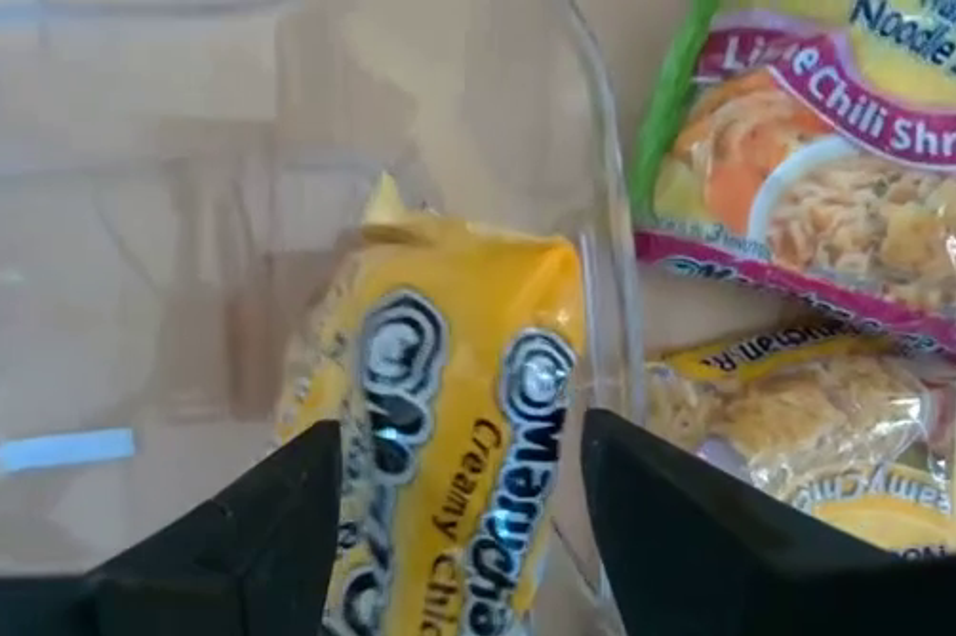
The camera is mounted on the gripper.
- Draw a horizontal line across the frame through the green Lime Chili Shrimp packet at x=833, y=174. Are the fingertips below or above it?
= below
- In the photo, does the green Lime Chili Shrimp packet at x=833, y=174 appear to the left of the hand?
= no
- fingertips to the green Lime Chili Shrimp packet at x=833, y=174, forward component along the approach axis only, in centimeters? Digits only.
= 7.0
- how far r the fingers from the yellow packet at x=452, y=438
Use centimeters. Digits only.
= 1.4
